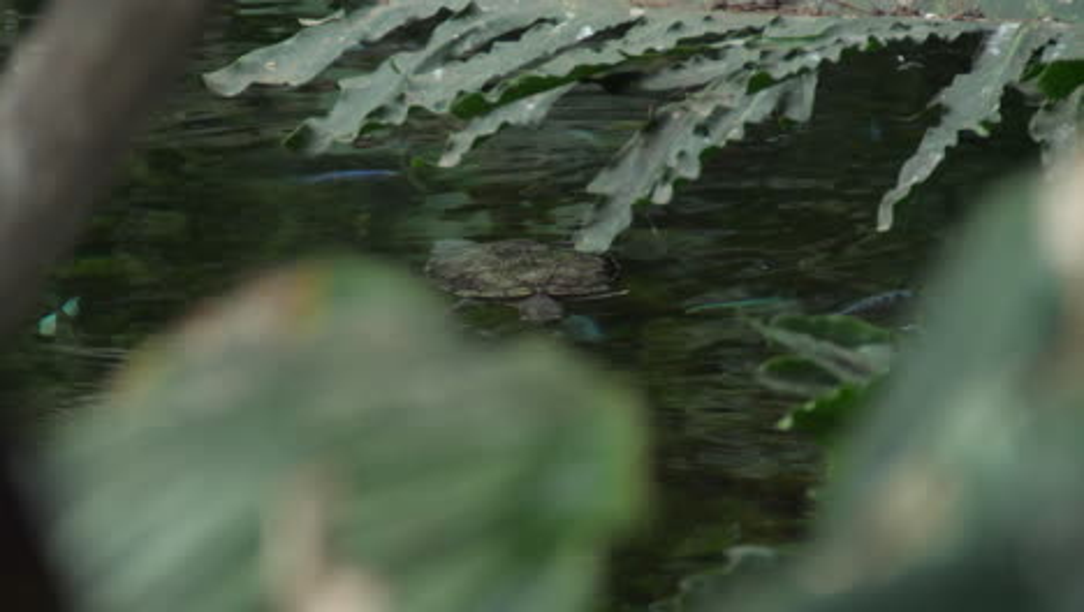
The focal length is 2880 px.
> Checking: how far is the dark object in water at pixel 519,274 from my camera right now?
The camera is 323.8 cm from the dark object in water at pixel 519,274.
